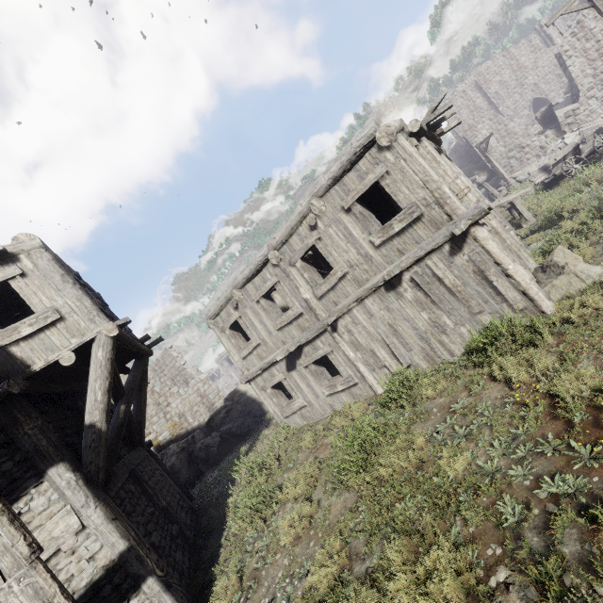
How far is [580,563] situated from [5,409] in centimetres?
892

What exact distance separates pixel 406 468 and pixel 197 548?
260 inches

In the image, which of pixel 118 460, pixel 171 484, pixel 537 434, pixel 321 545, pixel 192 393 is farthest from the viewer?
pixel 192 393

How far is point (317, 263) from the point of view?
18125 mm

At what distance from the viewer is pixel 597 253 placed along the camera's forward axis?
7074mm

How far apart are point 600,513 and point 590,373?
6.88ft

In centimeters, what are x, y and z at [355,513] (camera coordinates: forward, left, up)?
(527, -95, -371)

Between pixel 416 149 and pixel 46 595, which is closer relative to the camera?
pixel 46 595

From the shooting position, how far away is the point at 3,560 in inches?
149

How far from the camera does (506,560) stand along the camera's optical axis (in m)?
3.11

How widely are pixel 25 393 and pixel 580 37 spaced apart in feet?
121

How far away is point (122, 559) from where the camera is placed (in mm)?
5773

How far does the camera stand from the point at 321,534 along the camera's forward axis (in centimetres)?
545

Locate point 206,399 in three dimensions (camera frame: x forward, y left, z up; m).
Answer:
(23.20, 7.29, -7.58)

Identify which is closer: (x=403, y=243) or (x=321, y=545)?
(x=321, y=545)

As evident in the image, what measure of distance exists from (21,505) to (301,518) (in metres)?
5.29

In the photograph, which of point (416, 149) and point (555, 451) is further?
point (416, 149)

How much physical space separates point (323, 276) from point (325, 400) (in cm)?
1028

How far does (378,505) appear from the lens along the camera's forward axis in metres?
4.93

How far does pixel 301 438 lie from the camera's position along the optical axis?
10.1 m

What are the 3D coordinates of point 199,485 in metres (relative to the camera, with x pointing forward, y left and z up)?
(13.95, 4.73, -8.52)

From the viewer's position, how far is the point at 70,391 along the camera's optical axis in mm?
8375

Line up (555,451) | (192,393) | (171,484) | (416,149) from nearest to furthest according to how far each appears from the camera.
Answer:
(555,451) → (416,149) → (171,484) → (192,393)
